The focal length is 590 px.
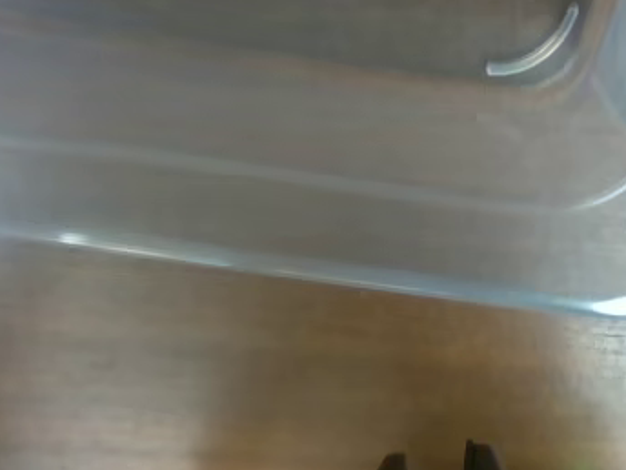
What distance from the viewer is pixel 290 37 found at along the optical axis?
19.4cm

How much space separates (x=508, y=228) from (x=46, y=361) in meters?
0.222

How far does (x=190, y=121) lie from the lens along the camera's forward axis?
0.217m

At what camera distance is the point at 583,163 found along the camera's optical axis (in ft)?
0.636

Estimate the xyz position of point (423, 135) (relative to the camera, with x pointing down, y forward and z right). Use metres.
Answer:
(-0.034, 0.201, 0.038)

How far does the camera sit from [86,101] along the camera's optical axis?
22.1 cm

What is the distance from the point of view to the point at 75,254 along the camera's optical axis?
0.259 meters

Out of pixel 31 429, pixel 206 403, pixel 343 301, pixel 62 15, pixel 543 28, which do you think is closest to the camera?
pixel 543 28

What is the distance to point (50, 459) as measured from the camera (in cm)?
34.0

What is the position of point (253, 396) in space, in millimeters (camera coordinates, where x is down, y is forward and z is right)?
(77, 285, -27)

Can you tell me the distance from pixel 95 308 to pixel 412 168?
0.154m

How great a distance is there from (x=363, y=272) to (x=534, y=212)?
0.071 meters

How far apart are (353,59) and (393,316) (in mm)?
106

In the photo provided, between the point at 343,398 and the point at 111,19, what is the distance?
0.587 ft

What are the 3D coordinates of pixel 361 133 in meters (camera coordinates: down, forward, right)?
(-0.035, 0.206, 0.017)

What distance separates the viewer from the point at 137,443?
1.048ft

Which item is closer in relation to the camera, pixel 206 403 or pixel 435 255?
pixel 435 255

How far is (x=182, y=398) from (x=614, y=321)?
202 millimetres

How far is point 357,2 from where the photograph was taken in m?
0.184

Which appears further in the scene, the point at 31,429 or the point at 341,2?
the point at 31,429

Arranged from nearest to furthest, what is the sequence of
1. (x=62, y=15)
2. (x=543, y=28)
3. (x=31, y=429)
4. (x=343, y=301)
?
1. (x=543, y=28)
2. (x=62, y=15)
3. (x=343, y=301)
4. (x=31, y=429)

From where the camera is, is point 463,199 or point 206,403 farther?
point 206,403

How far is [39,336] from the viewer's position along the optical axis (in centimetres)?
28.9
